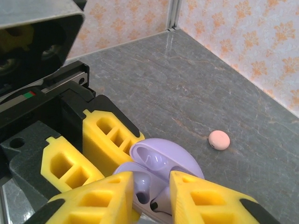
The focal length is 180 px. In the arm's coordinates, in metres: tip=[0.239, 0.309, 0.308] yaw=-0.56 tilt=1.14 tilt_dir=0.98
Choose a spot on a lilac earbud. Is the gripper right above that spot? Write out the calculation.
Lilac earbud: at (159, 203)
Where the gripper would land: (151, 182)
Offset right in the image: about 0.004 m
Offset up in the image: about -0.010 m
Image right, in the arm's axes = (cos(yaw), sin(yaw)) = (cos(-0.56), sin(-0.56)) = (0.847, -0.531)
Image up, in the arm's axes = (-sin(yaw), cos(yaw)) = (0.531, 0.847)
Move = offset right * image right + offset up * image up = 0.004 * (0.847, -0.531) + (-0.010) * (0.531, 0.847) = (-0.002, -0.011) m
Target = tip + move = (0.239, 0.309) + (-0.002, -0.011) = (0.237, 0.298) m
Length of the move = sqrt((-0.002)^2 + (-0.011)^2) = 0.011 m
Lined up (within 0.02 m)? 0.011 < 0.02, so yes
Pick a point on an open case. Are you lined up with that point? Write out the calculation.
Open case: at (163, 156)
Where the gripper would land: (151, 182)
Offset right in the image: about 0.007 m
Offset up in the image: about 0.011 m
Image right, in the arm's axes = (cos(yaw), sin(yaw)) = (cos(-0.56), sin(-0.56)) = (0.847, -0.531)
Image up, in the arm's axes = (-sin(yaw), cos(yaw)) = (0.531, 0.847)
Move = offset right * image right + offset up * image up = 0.007 * (0.847, -0.531) + 0.011 * (0.531, 0.847) = (0.012, 0.006) m
Target = tip + move = (0.239, 0.309) + (0.012, 0.006) = (0.251, 0.315) m
Length of the move = sqrt(0.012^2 + 0.006^2) = 0.013 m
Lined up (within 0.02 m)? 0.013 < 0.02, so yes
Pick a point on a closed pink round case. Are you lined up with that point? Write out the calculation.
Closed pink round case: at (219, 139)
Where the gripper would land: (151, 182)
Offset right in the image: about 0.180 m
Offset up in the image: about 0.187 m
Image right, in the arm's axes = (cos(yaw), sin(yaw)) = (cos(-0.56), sin(-0.56)) = (0.847, -0.531)
Image up, in the arm's axes = (-sin(yaw), cos(yaw)) = (0.531, 0.847)
Move = offset right * image right + offset up * image up = 0.180 * (0.847, -0.531) + 0.187 * (0.531, 0.847) = (0.252, 0.063) m
Target = tip + move = (0.239, 0.309) + (0.252, 0.063) = (0.491, 0.372) m
Length of the move = sqrt(0.252^2 + 0.063^2) = 0.260 m
Lined up (within 0.02 m)? 0.260 >= 0.02, so no
